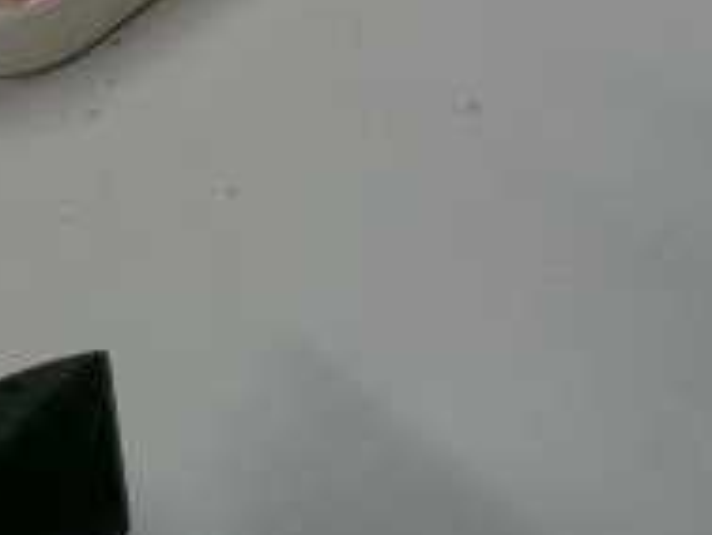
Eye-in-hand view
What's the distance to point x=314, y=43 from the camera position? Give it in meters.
Close to 0.171 m.
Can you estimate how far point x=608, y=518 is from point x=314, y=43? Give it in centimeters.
11.1 cm or so.
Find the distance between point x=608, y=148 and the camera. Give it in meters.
The depth is 0.138 m.
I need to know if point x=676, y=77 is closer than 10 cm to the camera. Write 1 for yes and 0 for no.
0
